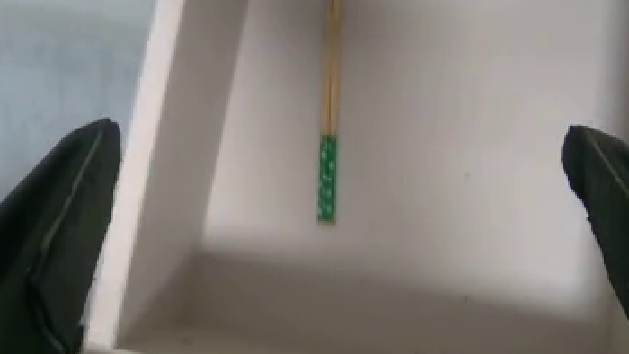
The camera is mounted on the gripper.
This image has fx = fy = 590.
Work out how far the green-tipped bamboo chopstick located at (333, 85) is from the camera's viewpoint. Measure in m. About 0.489 m.
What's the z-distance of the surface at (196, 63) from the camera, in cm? About 43.1 cm.
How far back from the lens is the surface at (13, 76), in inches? About 35.3 in.
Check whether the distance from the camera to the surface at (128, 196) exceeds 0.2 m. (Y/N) Y.
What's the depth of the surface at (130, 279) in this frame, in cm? About 37.7 cm.
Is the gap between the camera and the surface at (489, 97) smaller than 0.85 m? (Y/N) Y.
